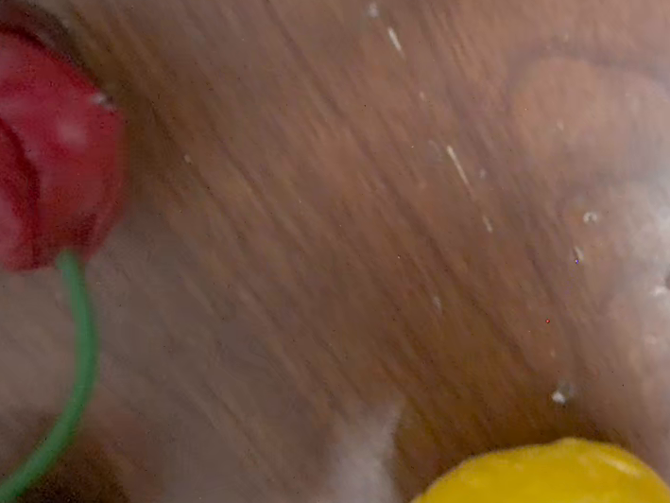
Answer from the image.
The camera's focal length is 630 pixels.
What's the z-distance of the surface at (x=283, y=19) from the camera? The surface at (x=283, y=19) is at a depth of 0.097 m.
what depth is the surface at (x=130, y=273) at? From the viewpoint of this photo, the surface at (x=130, y=273) is 0.113 m away.
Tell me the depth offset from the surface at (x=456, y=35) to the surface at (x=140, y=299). With the surface at (x=456, y=35) set to zero depth, the surface at (x=140, y=299) sits at 0.022 m.
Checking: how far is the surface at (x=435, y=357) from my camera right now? The depth at the surface at (x=435, y=357) is 0.108 m.
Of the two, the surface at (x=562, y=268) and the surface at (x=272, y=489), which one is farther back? Of the surface at (x=562, y=268) and the surface at (x=272, y=489), the more distant from the viewpoint is the surface at (x=272, y=489).
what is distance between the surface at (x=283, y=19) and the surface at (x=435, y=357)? The real-world distance between the surface at (x=283, y=19) and the surface at (x=435, y=357) is approximately 0.054 m.
